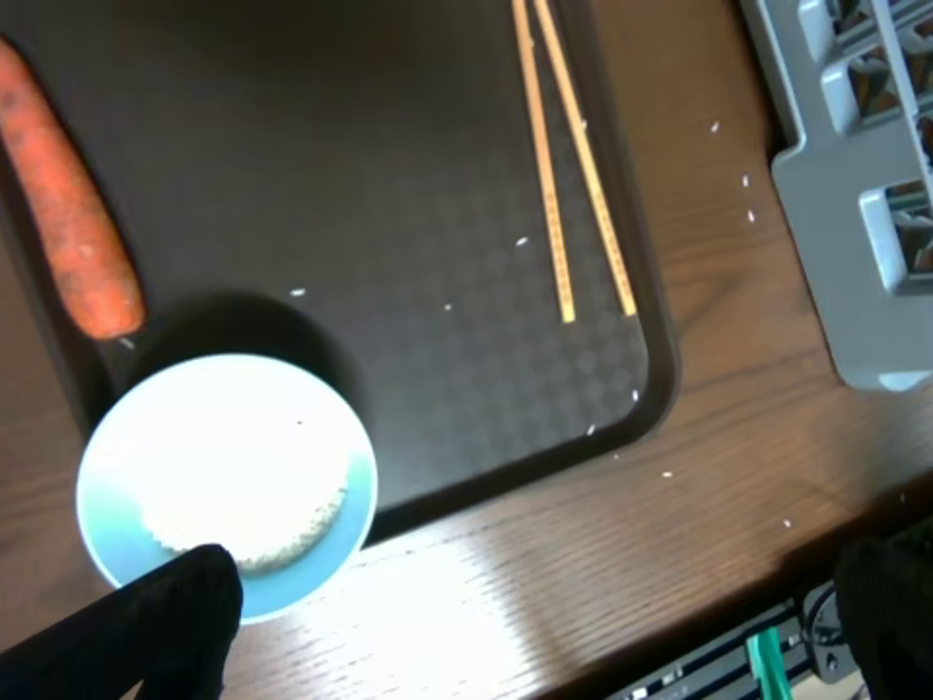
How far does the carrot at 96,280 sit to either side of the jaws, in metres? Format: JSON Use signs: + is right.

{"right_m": -0.191}

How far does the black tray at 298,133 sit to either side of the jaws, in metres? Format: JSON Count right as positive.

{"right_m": -0.121}

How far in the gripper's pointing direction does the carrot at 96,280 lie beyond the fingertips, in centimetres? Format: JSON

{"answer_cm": 18.5}

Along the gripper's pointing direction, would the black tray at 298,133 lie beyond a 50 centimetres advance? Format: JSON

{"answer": false}

